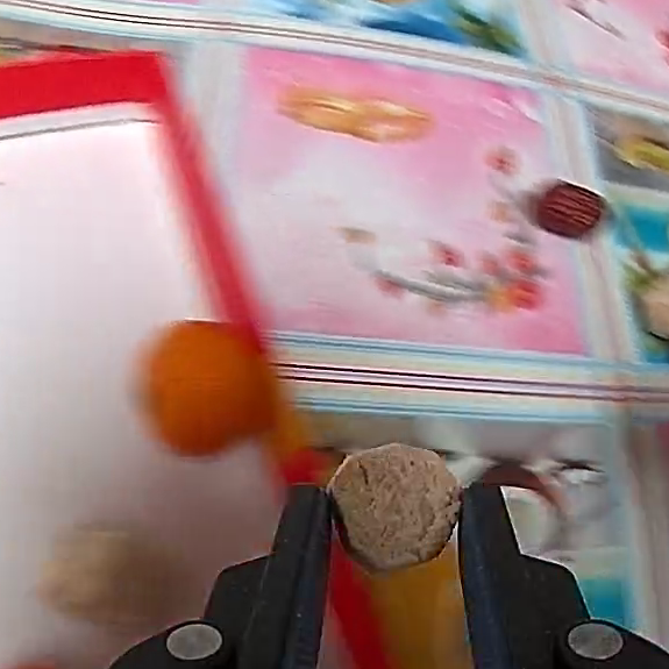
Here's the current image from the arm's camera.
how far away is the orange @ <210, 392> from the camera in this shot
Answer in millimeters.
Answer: 161 millimeters
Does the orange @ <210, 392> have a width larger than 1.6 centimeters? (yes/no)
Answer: yes
